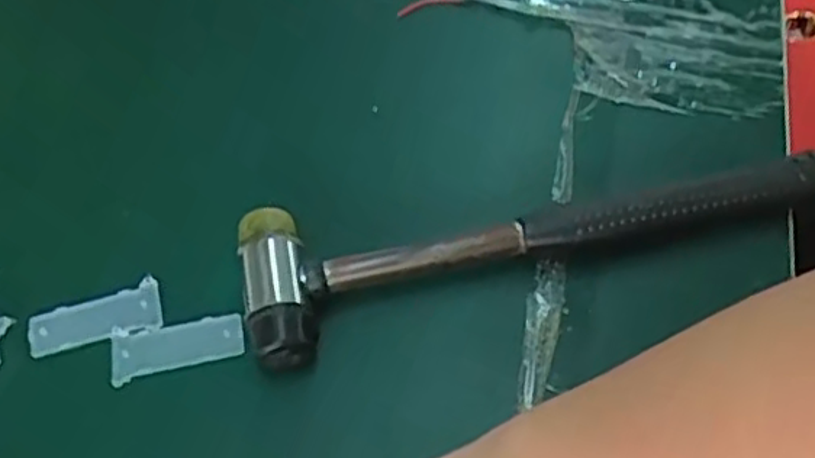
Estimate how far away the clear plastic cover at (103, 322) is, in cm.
32.7
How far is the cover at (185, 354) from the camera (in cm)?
32.2
